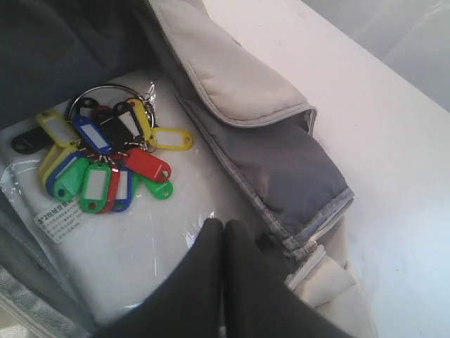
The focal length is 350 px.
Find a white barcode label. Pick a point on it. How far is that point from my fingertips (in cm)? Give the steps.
Where the fingertips would meet: at (222, 246), depth ≈ 12.0 cm
White barcode label: at (63, 217), depth ≈ 29.2 cm
Forward = object depth - fingertip depth = 29.2 - 12.0 = 17.2 cm
Right of the fingertips ≈ -13.4 cm
Down from the fingertips ≈ 2.1 cm
Total distance = √(forward² + right² + down²) = √(17.2² + (-13.4)² + 2.1²) = 21.9 cm
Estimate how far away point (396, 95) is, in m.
0.615
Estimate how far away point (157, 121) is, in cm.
36.6
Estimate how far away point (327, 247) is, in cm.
32.6
